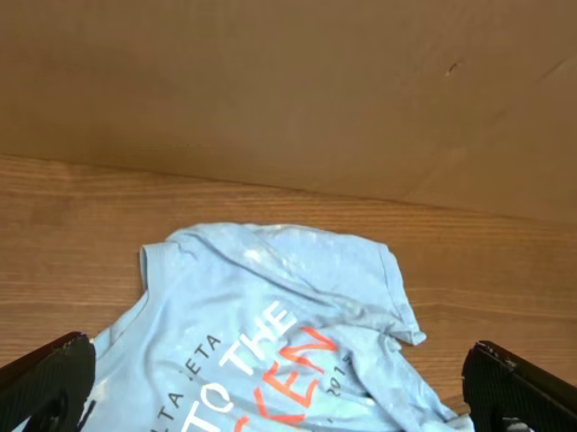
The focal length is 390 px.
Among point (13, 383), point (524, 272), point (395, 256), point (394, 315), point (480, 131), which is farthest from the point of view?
point (524, 272)

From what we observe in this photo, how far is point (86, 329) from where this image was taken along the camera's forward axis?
36.6cm

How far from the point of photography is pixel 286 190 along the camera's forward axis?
1.723 ft

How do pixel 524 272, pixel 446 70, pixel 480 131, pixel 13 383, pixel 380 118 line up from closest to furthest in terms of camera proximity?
pixel 13 383 < pixel 446 70 < pixel 380 118 < pixel 480 131 < pixel 524 272

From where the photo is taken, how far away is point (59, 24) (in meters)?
0.284

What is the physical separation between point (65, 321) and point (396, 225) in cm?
42.4

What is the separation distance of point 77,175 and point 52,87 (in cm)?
12.6

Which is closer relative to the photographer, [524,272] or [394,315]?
[394,315]

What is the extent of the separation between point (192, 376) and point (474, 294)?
0.393 metres

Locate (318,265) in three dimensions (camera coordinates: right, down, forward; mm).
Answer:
(37, 60, 477)

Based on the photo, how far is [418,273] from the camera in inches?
20.92

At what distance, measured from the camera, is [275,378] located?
397mm

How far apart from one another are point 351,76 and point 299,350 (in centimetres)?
28.1

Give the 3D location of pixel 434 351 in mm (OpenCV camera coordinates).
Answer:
(178, 167, 479)

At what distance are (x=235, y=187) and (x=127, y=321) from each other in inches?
8.18

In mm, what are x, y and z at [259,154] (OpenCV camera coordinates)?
(-33, -70, 450)

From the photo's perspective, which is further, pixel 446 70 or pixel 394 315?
pixel 394 315

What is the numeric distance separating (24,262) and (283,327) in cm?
26.9

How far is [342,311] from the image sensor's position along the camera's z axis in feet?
1.501

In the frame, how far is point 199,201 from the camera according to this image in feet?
1.555

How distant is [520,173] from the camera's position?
20.74 inches

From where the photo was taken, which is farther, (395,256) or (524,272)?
(524,272)

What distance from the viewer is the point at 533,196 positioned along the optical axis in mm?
593
